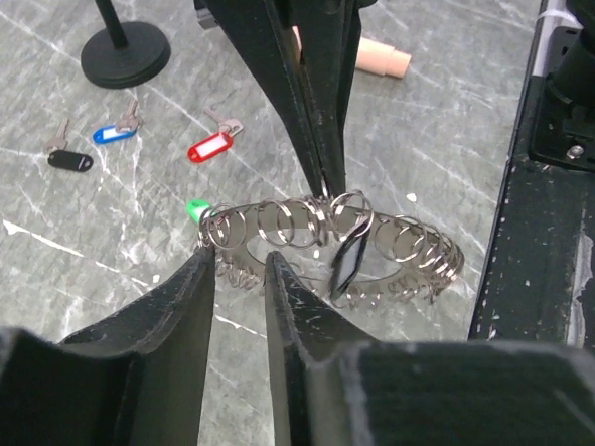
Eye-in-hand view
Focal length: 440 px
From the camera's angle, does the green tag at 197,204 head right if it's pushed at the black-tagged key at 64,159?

no

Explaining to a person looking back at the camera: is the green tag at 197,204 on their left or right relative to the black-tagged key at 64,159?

left

